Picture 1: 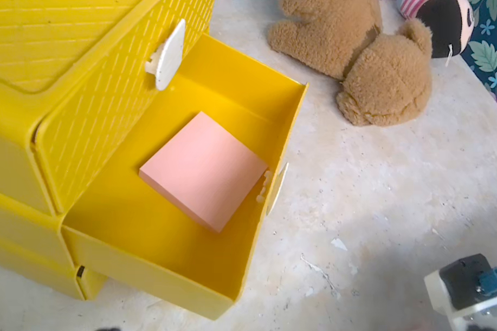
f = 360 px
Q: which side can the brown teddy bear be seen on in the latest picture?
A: right
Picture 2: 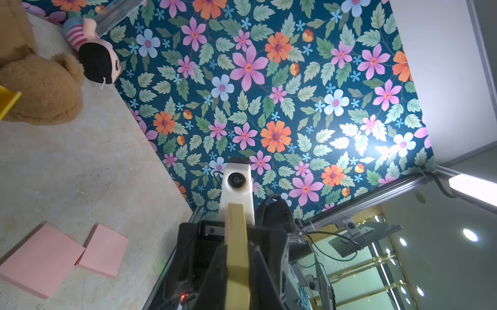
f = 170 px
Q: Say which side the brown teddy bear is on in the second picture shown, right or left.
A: left
